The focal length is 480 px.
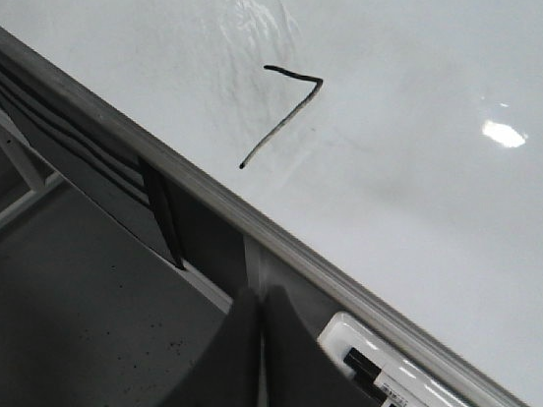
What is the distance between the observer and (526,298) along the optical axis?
254 mm

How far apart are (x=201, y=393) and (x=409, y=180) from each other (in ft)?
0.739

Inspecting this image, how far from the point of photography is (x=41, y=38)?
40.6cm

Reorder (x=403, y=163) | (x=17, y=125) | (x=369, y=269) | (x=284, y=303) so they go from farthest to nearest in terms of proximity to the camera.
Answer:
1. (x=17, y=125)
2. (x=369, y=269)
3. (x=403, y=163)
4. (x=284, y=303)

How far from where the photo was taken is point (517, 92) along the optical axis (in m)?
0.239

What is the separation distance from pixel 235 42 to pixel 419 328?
213 millimetres

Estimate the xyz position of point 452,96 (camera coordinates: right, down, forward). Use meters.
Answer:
(0.095, -0.056, 0.254)

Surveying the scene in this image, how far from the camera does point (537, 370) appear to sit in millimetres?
259

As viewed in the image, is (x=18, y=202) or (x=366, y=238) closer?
(x=366, y=238)

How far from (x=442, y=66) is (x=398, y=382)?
27.8 centimetres

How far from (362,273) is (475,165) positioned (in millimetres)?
92

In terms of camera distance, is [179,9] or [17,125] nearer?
[179,9]

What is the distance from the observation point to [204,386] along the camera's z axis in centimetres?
7.3

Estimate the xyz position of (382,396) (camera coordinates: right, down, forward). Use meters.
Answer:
(0.093, 0.163, 0.415)

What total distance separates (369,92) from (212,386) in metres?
0.232

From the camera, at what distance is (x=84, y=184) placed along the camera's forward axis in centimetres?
74.4

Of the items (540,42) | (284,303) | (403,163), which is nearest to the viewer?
(284,303)

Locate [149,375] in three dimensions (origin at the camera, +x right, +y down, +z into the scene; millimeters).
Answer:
(-275, 385, 1093)

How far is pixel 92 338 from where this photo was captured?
1146 millimetres

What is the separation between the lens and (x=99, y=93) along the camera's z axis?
1.268 feet

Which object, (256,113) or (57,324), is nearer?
(256,113)

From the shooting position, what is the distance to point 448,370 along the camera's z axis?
280 mm

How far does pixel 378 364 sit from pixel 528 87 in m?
0.275
